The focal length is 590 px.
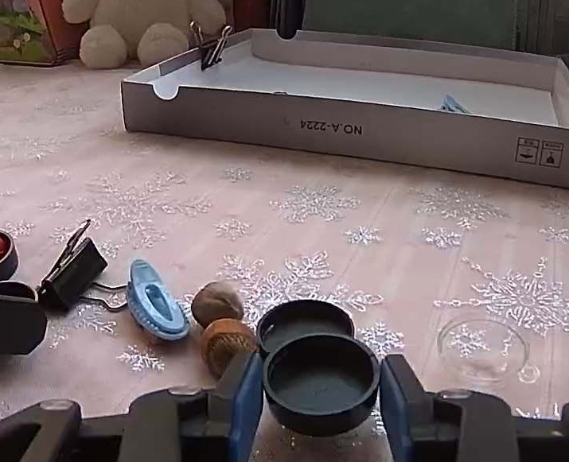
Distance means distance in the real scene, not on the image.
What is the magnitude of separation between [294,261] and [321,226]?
33 millimetres

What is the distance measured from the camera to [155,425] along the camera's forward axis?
86mm

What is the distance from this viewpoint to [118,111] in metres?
0.436

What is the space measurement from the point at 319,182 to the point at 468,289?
11.7cm

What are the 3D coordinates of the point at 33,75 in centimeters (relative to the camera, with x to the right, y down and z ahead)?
(-24.9, -15.1, 53.5)

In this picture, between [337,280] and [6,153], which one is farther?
[6,153]

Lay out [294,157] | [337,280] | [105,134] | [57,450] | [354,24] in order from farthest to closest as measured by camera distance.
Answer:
[354,24] → [105,134] → [294,157] → [337,280] → [57,450]

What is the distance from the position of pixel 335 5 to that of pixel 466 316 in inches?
17.21

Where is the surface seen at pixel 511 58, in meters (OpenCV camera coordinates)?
(0.202, -0.155, 0.489)

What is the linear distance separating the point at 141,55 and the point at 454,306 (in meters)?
0.440

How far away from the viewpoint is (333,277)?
24.2 cm

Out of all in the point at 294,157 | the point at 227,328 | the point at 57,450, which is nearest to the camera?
the point at 57,450

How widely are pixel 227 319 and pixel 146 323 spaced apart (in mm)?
30

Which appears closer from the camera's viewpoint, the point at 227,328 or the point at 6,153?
the point at 227,328

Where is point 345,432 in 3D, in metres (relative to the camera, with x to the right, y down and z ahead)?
(0.016, 0.055, 0.154)

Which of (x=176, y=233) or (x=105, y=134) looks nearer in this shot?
(x=176, y=233)

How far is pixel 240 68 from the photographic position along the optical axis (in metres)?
0.528

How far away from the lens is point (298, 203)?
299mm

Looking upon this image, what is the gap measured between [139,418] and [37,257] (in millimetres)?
194

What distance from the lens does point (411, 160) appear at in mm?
333

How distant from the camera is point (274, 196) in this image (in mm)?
307

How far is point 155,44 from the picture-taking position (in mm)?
545

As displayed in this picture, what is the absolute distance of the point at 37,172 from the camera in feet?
1.108
